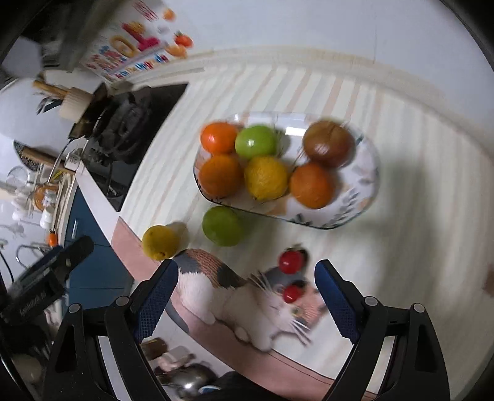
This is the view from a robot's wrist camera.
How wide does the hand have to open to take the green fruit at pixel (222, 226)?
2.3 inches
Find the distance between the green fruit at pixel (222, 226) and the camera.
9.5 inches
